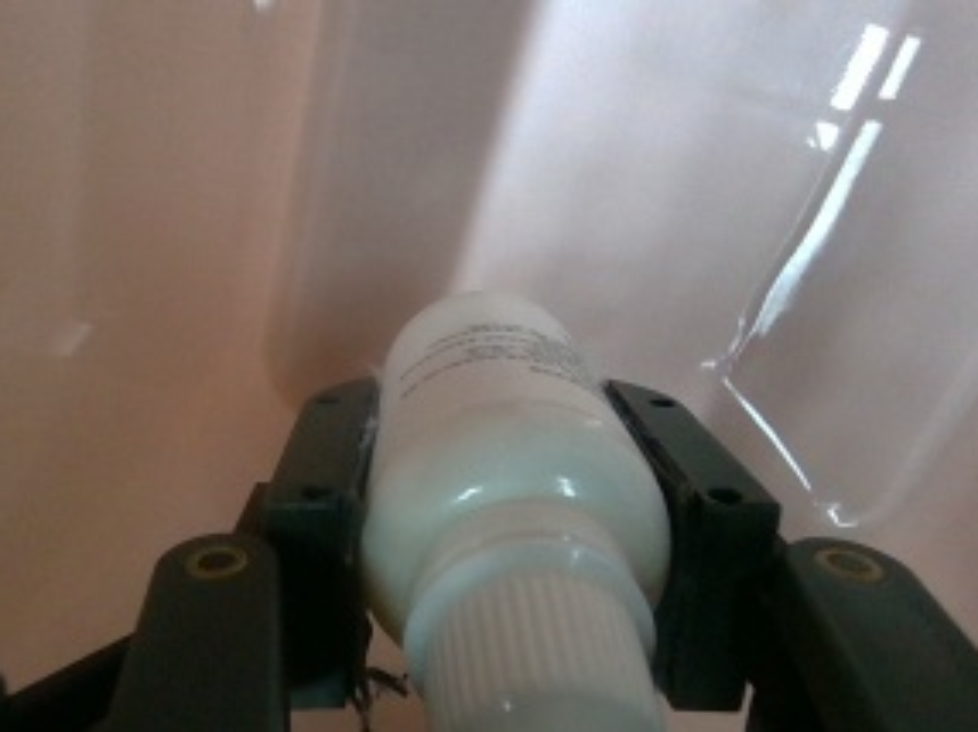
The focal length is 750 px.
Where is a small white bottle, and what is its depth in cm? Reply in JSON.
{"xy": [518, 531], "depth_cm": 6.9}
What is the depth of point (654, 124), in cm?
13.2
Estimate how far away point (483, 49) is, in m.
0.129
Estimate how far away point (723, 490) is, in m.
0.078
